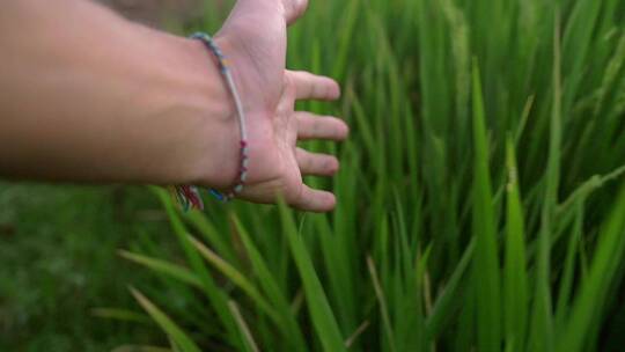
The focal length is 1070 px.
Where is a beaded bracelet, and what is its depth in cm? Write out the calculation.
Position in the image: (192, 192)
Endpoints: (201, 209), (211, 37)
Span in pixels = √((211 - 201)² + (209 - 37)²) = 172 px
True span ≈ 7.2 cm
Distance = focal length × true span / span in pixels = 1070 × 7.2 / 172 = 44.8 cm
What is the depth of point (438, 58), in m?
0.518
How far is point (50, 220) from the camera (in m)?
0.637
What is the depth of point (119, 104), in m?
0.376
